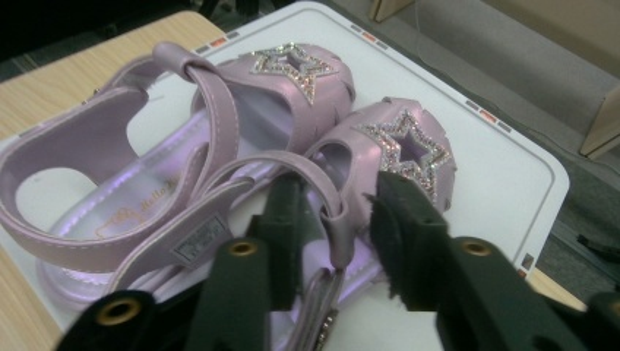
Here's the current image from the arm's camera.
Which object has the greater depth, the surface at (48,281) or the surface at (585,28)?
A) the surface at (48,281) B) the surface at (585,28)
B)
Say how far the surface at (78,250) is from the surface at (585,28).
A) 149 centimeters B) 34 centimeters C) 72 centimeters D) 17 centimeters
A)
For this image, determine the depth of the surface at (108,19).
A) 66 centimeters B) 122 centimeters
B)
How far is the surface at (348,47) from where the picture was taken?
A) 24 centimeters B) 14 centimeters
A)
Which of the surface at (532,123) and the surface at (243,65) is at the greater distance from the camera?
A) the surface at (532,123) B) the surface at (243,65)
A)
